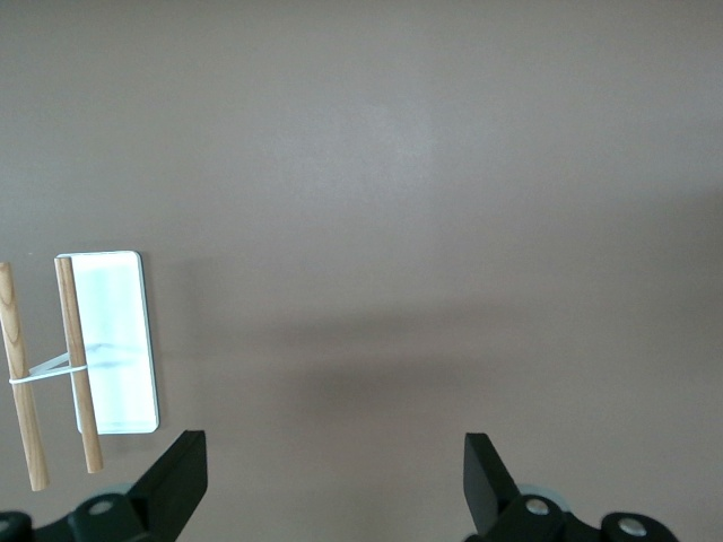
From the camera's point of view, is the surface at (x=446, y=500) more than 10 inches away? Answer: Yep
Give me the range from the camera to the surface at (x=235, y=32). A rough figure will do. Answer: 20 inches
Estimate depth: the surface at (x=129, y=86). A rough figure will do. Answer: 21 inches
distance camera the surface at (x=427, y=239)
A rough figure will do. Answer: 21 inches
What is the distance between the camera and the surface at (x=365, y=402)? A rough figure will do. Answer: 22 inches
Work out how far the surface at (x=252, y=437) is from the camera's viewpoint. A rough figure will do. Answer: 23 inches
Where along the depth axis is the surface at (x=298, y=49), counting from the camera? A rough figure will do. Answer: 20 inches
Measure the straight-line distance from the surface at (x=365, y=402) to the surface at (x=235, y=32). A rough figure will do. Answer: 19 inches
